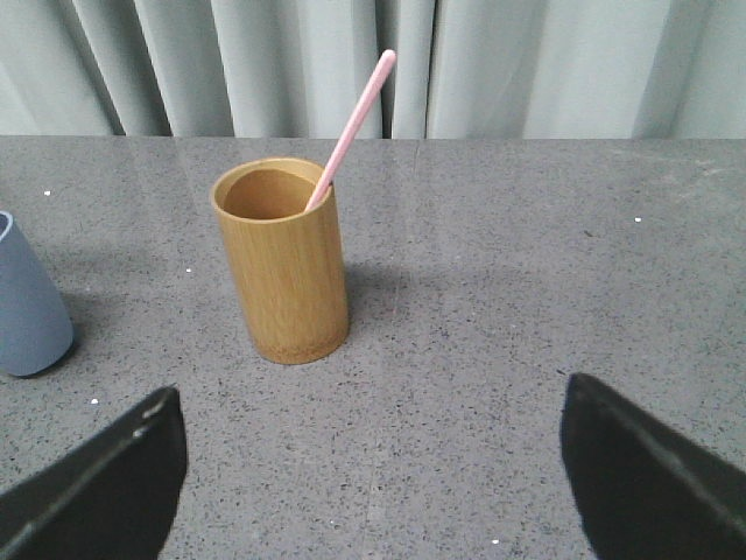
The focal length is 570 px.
lateral and vertical fingertip move to the pale pink chopstick located at (387, 61)	Right 0.5 cm, up 6.5 cm.
the blue cup located at (35, 320) distance along gripper axis	26.3 cm.
the pale pink chopstick located at (387, 61) forward distance from tips along the gripper's pointing direction	23.3 cm.
